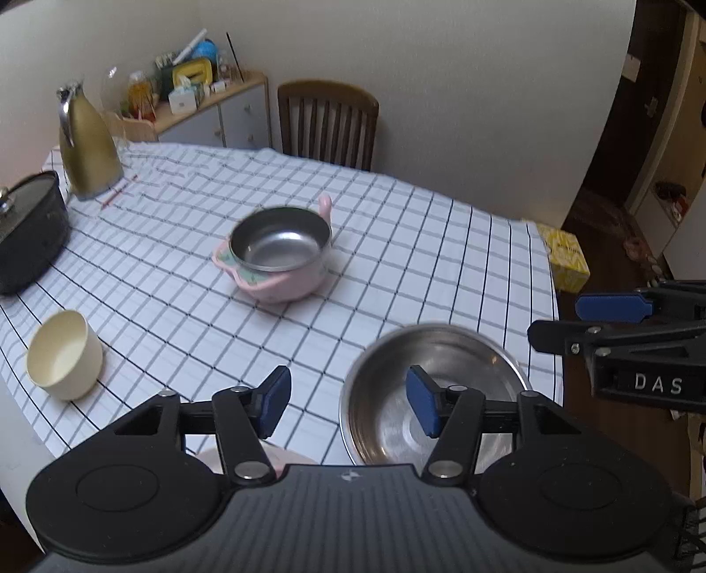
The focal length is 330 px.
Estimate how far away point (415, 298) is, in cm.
41.5
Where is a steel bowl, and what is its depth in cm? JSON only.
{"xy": [278, 239], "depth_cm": 42.7}
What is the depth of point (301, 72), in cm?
104.3
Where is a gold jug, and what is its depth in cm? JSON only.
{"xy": [89, 154], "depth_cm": 50.3}
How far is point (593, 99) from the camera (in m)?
0.710
